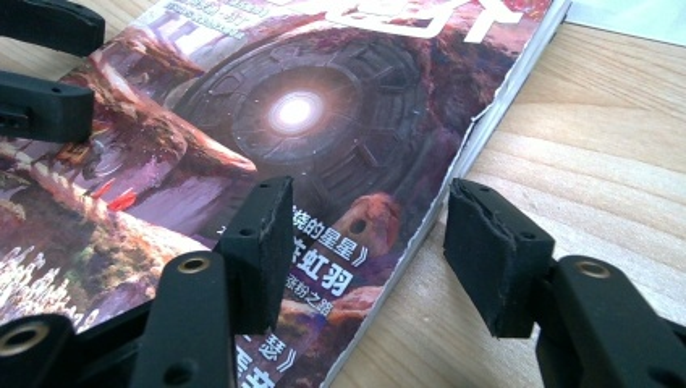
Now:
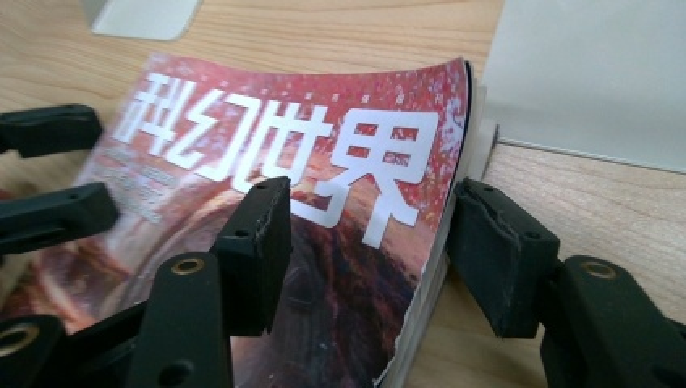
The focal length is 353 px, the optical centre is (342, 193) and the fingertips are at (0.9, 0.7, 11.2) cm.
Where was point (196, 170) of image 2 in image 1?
[288, 6]
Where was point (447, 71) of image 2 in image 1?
out of view
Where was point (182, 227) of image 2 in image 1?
[266, 42]
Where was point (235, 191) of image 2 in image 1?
[329, 21]
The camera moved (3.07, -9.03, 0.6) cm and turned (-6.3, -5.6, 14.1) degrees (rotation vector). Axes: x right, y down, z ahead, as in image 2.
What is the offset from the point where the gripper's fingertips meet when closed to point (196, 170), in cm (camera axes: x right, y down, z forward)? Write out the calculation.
Same point in image 1: (288, 6)
Lens distortion: small
Without the rotation = (288, 6) rotated by (6.3, 5.6, -14.1) degrees = (270, -27)
Parallax in y = -27 - 170 = -197 px
Pixels from centre = -27 - 193 = -220 px
Depth = (focal length * move down - pixels from centre * move ahead) / parallax = (353 * (-9.03) - (-220) * 0.6) / (-197) = (-3187.59 - (-132)) / (-197) = -3055.59 / (-197) = 15.5 cm
Right of the camera = (x - centre x) * depth / focal length = (196 - 342) * 15.5 / 353 = -6.4 cm
Down from the camera = (y - centre y) * depth / focal length = (170 - 193) * 15.5 / 353 = -1.0 cm
From the fingertips = (right, down, depth) - fingertips = (-6.4, -1.0, 15.5) - (0.9, 0.7, 11.2) = (-7.3, -1.7, 4.3) cm
Between the fingers? no
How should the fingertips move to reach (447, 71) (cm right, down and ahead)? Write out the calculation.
Same point in image 1: out of view, so can't triangulate
Estimated depth: about 10.6 cm
Right of the camera = (x - centre x) * depth / focal length = (447 - 342) * 10.6 / 353 = 3.2 cm
Down from the camera = (y - centre y) * depth / focal length = (71 - 193) * 10.6 / 353 = -3.7 cm
From the fingertips = (right, down, depth) - fingertips = (3.2, -3.7, 10.6) - (0.9, 0.7, 11.2) = (2.3, -4.4, -0.6) cm
Between the fingers? no
